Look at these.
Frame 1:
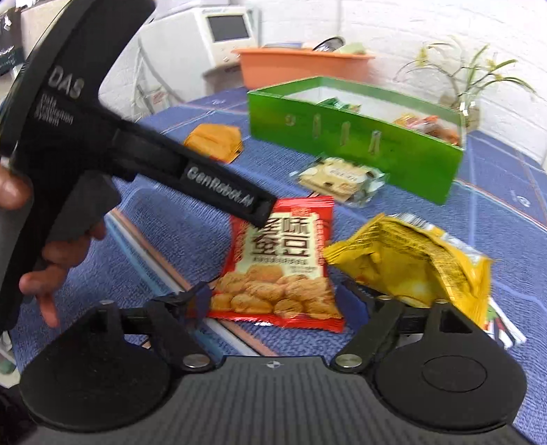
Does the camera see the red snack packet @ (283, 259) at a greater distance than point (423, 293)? yes
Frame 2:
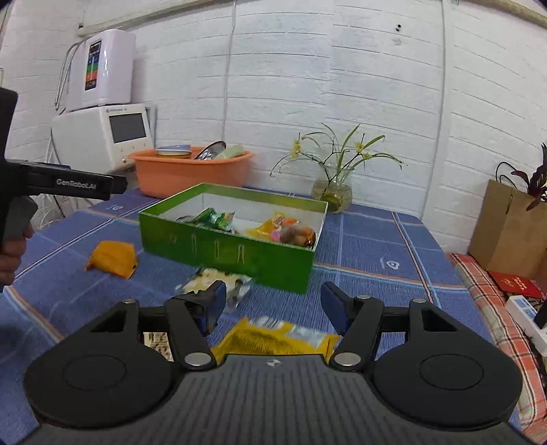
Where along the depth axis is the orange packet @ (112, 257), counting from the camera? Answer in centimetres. 32.5 centimetres
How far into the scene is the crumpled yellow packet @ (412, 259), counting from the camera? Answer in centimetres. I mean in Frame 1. 12.6 centimetres
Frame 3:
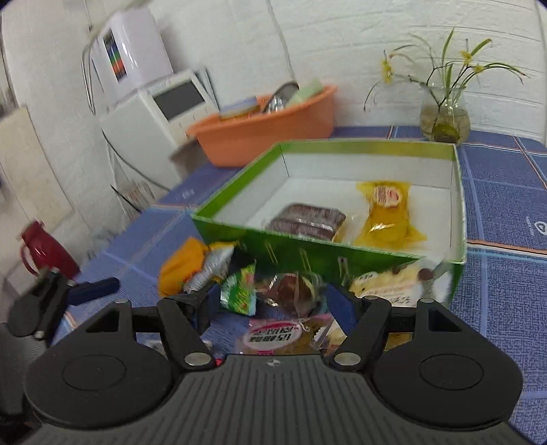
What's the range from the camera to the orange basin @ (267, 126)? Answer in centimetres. 42.5 centimetres
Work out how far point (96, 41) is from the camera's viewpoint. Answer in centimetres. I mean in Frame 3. 52.6 centimetres
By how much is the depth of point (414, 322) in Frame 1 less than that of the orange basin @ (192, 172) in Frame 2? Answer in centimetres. 48.1 centimetres
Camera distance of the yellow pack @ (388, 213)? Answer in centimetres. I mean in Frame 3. 24.3 centimetres
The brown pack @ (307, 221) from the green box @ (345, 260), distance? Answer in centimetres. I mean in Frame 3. 10.0 centimetres
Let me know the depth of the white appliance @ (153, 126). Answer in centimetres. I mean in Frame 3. 62.9 centimetres
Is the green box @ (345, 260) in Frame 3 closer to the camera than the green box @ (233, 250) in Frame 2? yes
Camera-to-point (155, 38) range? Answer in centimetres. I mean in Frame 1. 69.9 centimetres
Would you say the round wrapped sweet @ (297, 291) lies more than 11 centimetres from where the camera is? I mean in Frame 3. yes
